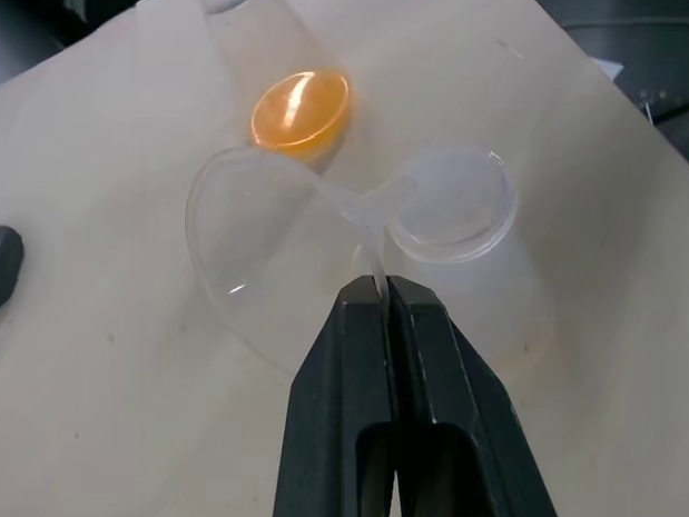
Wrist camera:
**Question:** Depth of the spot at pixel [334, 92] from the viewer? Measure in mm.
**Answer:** 378

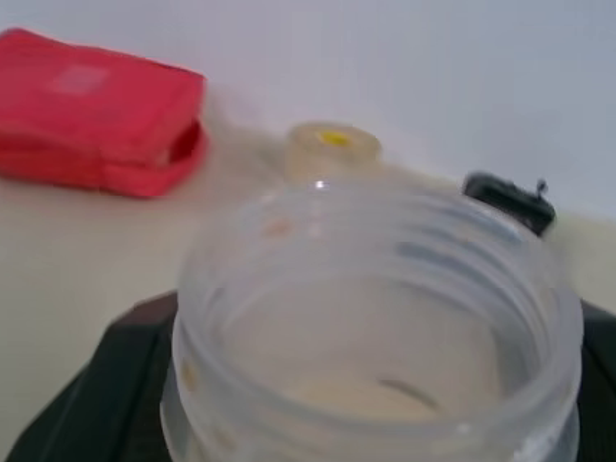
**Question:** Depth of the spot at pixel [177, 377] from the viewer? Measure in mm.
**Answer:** 67

